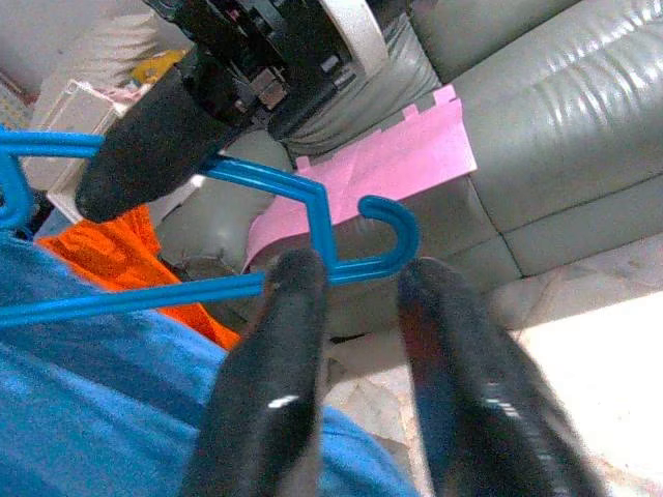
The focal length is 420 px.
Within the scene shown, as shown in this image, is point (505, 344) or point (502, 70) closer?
point (505, 344)

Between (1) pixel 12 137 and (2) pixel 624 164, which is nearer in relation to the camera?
(1) pixel 12 137

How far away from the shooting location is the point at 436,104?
1010 millimetres

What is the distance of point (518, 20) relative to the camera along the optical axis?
102.3 centimetres

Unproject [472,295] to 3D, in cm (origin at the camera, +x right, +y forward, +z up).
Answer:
(2.6, 7.7, -0.9)

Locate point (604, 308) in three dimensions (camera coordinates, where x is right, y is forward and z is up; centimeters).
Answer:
(55.5, 85.4, -12.3)

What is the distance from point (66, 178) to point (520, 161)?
3.776 feet

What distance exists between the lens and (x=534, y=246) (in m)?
0.891

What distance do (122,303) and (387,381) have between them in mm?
950

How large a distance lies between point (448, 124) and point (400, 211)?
31.11 inches

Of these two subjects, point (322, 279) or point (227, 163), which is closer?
point (322, 279)

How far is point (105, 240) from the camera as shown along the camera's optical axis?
2.794ft

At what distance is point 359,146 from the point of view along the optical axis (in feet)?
3.651

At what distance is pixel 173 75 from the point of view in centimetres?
15.4

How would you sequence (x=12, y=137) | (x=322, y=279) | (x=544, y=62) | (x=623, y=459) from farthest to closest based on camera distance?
1. (x=544, y=62)
2. (x=623, y=459)
3. (x=12, y=137)
4. (x=322, y=279)

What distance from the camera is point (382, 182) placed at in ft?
2.866

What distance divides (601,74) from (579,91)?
0.148 ft

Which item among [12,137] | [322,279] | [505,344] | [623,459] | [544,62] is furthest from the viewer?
[544,62]

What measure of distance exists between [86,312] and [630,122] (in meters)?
0.801

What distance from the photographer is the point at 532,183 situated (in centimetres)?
75.3

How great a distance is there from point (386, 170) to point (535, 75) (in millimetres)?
353

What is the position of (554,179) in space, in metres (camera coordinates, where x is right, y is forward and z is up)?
(0.394, 0.744, 0.122)

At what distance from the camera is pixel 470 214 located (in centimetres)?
81.2
